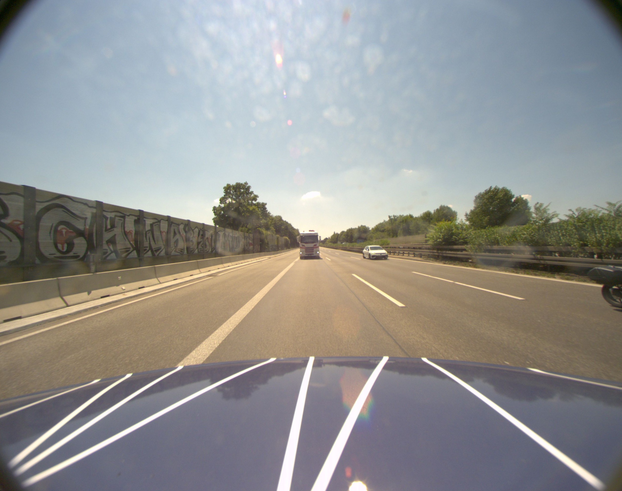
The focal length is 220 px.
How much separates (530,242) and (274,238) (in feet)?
151

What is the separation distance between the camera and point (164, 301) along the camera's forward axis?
724 centimetres

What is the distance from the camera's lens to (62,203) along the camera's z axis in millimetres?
6978

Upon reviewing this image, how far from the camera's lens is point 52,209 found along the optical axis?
6.68 metres

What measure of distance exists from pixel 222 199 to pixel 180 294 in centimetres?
3119

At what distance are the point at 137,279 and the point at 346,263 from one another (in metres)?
15.2

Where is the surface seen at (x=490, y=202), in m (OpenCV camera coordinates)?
(38.02, -9.70, 46.60)

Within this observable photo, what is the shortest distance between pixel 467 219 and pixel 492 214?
450 cm

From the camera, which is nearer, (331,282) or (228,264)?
(331,282)

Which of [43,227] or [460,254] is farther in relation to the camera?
[460,254]

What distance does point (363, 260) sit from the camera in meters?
24.2

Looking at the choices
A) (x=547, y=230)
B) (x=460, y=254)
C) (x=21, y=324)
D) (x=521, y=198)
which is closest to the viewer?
(x=21, y=324)

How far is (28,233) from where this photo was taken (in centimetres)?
613

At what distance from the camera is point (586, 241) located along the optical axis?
315 inches

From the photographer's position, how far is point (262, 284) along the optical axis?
9791 millimetres

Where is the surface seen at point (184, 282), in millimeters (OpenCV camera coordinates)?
(-6186, 1665, 10589)

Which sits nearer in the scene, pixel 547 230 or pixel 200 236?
pixel 547 230

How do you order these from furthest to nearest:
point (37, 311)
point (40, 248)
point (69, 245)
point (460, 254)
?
point (460, 254), point (69, 245), point (40, 248), point (37, 311)

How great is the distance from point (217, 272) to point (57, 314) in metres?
8.65

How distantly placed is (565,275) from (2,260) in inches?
728

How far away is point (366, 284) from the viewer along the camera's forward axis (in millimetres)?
9286

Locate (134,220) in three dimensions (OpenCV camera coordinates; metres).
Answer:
(-7.98, -1.25, 9.82)

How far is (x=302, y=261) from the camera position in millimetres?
22812
